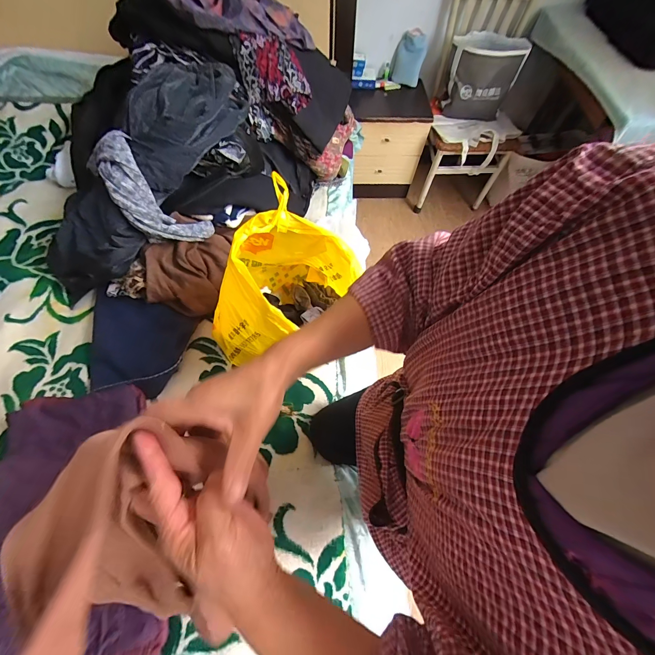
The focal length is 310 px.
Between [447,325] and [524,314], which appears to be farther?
[447,325]

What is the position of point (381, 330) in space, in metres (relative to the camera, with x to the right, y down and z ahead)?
(0.061, 0.004, 0.352)

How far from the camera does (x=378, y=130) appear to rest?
1.41m

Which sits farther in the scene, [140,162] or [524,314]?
[140,162]

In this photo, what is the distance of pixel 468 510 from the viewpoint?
219 mm

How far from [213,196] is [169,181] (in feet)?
0.39

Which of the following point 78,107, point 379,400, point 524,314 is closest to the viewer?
point 524,314

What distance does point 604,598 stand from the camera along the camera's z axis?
14.5 centimetres

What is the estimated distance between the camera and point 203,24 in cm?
81.0

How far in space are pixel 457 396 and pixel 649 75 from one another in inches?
68.86

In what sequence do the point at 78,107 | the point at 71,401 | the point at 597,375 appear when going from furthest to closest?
1. the point at 78,107
2. the point at 71,401
3. the point at 597,375

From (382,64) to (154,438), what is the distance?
1.78m

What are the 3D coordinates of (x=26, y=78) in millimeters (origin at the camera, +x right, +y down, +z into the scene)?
(-1158, -959, 1193)

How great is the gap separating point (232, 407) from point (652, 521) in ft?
0.82

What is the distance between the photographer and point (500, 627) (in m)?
0.19

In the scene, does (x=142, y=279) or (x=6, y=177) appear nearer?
(x=142, y=279)

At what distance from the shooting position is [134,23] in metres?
0.87

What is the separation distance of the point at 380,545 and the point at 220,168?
922 millimetres

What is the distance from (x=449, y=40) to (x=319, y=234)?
138.1 centimetres

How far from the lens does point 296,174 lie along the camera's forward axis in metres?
1.06

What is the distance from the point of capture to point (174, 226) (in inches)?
30.64

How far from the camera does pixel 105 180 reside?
69.0cm

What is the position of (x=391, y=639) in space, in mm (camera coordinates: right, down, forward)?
(53, 258, 256)
